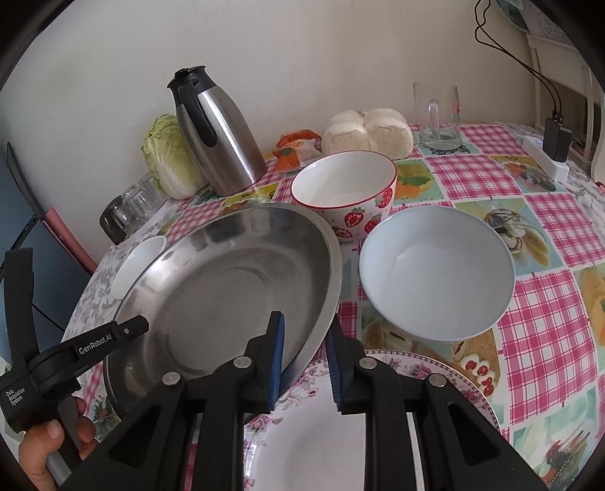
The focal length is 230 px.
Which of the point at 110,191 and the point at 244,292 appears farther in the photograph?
the point at 110,191

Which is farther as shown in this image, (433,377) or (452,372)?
(452,372)

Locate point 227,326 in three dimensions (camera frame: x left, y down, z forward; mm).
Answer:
(60, 54, 176)

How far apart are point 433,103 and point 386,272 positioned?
28.8 cm

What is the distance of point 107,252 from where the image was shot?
0.557m

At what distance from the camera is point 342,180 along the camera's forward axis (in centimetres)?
28.4

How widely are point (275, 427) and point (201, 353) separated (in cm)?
8.3

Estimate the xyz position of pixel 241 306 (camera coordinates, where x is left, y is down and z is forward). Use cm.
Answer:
(5.0, 3.9, 18.8)

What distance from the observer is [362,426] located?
125 mm

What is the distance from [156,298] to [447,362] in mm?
284

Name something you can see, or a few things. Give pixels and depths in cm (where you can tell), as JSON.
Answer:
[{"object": "floral plate", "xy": [328, 440], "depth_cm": 12.5}, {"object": "counter", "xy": [548, 302]}, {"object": "steel plate", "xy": [227, 287], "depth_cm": 20.8}]

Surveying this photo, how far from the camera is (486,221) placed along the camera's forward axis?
0.650 feet

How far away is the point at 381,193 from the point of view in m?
0.189

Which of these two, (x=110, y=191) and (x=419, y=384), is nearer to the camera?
(x=419, y=384)

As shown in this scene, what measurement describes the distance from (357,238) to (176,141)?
43.1 centimetres

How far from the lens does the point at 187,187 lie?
473 millimetres

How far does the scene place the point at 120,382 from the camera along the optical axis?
127mm

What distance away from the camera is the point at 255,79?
41.5cm
